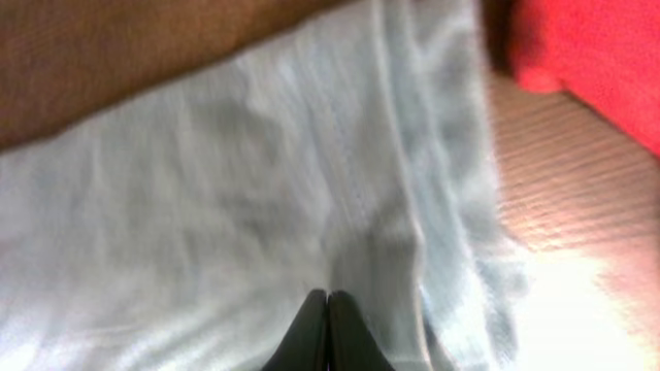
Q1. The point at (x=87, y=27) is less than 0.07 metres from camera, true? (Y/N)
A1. N

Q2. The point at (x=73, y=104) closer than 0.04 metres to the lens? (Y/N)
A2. N

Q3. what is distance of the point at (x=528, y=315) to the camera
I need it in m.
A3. 0.105

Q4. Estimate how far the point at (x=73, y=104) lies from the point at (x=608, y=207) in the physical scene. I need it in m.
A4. 0.162

